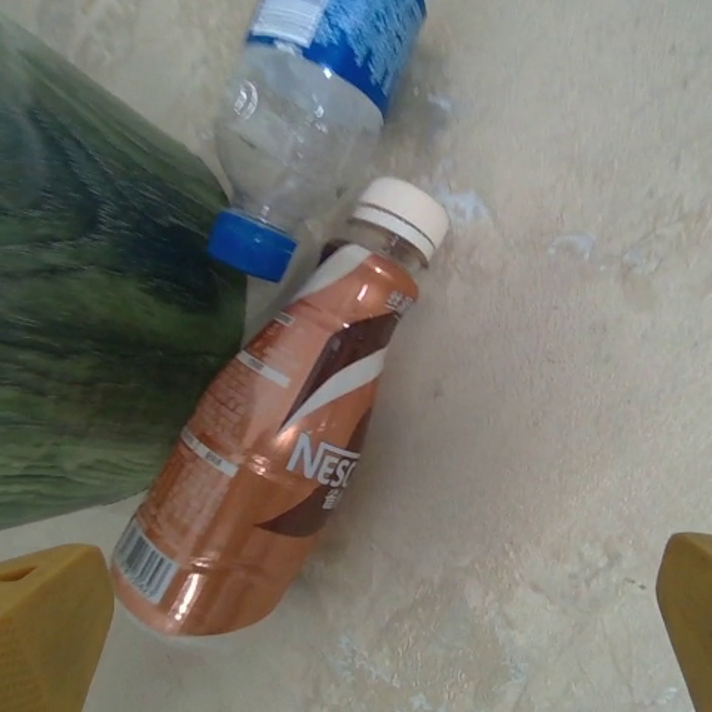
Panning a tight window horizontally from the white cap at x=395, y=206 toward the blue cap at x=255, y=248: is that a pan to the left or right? left
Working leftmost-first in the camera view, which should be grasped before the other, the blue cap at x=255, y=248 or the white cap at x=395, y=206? the blue cap
